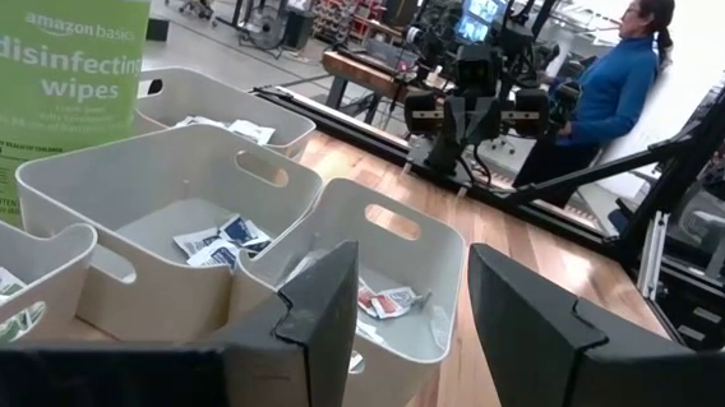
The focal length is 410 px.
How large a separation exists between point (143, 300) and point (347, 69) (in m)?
1.598

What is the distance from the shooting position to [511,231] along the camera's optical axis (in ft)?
2.108

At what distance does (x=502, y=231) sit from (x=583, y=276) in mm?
131

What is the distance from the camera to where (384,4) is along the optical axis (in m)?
3.473

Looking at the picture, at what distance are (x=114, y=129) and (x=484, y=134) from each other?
0.407m

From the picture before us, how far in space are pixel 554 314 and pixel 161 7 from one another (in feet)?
17.124

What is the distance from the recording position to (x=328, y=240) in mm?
422

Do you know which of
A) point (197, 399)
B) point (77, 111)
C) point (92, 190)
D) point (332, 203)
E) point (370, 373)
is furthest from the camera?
point (332, 203)

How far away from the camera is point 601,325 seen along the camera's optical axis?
63 mm

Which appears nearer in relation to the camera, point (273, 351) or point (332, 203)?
point (273, 351)

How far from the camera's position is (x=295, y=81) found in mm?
3726

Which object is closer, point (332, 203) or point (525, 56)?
point (332, 203)

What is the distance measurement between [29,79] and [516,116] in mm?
500

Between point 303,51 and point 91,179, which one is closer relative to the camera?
point 91,179

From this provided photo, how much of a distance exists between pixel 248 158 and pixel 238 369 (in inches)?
15.38

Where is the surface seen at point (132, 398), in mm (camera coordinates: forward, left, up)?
(37, 20, -17)

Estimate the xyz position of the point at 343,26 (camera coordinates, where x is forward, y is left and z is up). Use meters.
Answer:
(3.821, 0.170, 1.654)

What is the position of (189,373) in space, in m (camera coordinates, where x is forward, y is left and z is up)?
(0.035, 0.015, -0.014)

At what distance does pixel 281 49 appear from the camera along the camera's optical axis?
175.02 inches

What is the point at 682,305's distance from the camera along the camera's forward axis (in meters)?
0.706

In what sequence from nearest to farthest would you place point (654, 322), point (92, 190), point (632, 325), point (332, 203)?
1. point (632, 325)
2. point (92, 190)
3. point (332, 203)
4. point (654, 322)

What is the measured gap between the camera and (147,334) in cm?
25.9

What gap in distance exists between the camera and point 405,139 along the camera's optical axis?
0.838 metres
